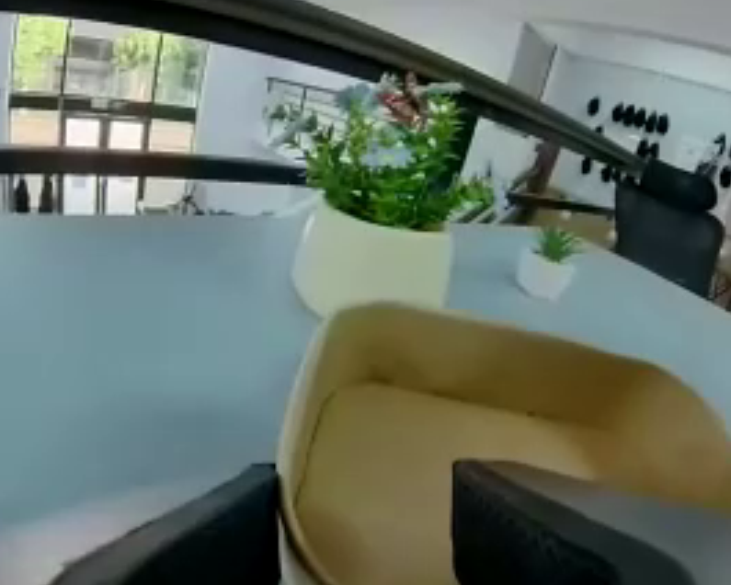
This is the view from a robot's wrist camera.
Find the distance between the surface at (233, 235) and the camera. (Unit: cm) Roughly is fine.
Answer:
approximately 41 centimetres
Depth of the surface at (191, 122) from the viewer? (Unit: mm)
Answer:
approximately 6208 millimetres
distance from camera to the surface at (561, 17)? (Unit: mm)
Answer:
approximately 3151 millimetres
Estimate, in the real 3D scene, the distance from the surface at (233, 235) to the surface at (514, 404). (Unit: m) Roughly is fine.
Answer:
approximately 0.33 metres
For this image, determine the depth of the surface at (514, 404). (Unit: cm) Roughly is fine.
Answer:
approximately 15 centimetres
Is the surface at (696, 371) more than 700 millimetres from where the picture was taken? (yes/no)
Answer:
no
